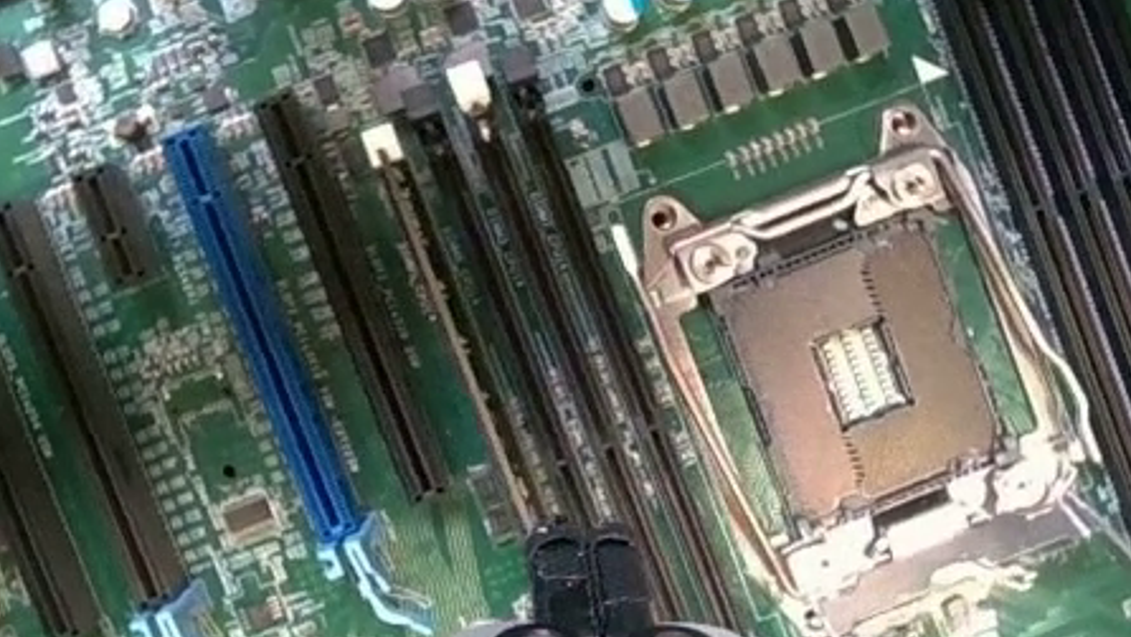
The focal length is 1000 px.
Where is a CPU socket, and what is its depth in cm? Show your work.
Location: (850, 359)
Opposite edges: (793, 193), (945, 561)
Size in pixels = sqrt((945 - 793)^2 + (561 - 193)^2) = 398 px
True size: about 8.4 cm
Distance = focal length * true size / size in pixels = 1000 * 8.4 / 398 = 21.1 cm
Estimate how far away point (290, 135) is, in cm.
20.5
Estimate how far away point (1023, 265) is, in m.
0.22
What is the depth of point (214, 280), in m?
0.21
